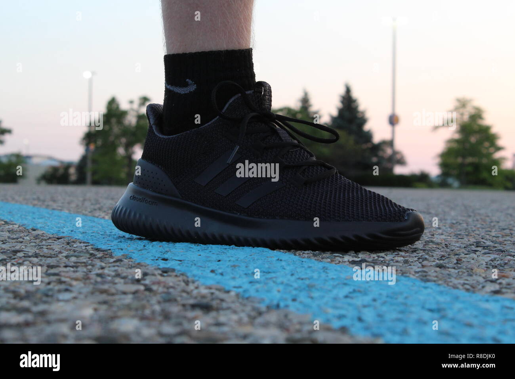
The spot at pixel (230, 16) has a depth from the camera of 64.7 centimeters.
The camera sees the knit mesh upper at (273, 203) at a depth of 61.8 centimeters.
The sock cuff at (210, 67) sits 65.4 centimeters from the camera.
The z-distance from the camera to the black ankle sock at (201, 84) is 65.9 centimeters.
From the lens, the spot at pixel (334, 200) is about 61.4 centimeters away.
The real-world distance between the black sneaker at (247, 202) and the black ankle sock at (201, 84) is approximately 12.5 centimeters.
